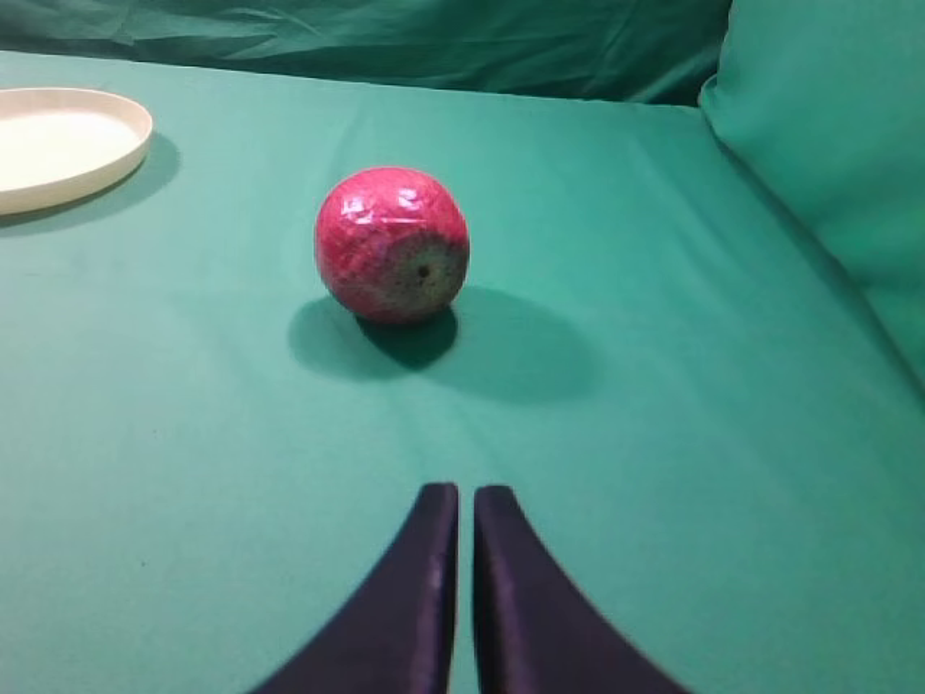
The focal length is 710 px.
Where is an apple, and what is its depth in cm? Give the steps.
Position in the image: (392, 240)
Opposite edges: (392, 168), (392, 324)
Apparent size = 324 - 168 = 156 px
Physical size: about 7.3 cm
Distance from the camera = focal length * physical size / apparent size = 710 * 7.3 / 156 = 33.2 cm
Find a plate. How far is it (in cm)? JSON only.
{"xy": [117, 138], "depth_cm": 49.6}
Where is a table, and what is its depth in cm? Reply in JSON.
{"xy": [607, 479], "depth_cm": 29.0}
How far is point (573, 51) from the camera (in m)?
0.605
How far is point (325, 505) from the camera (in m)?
0.271
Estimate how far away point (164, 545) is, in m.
0.255
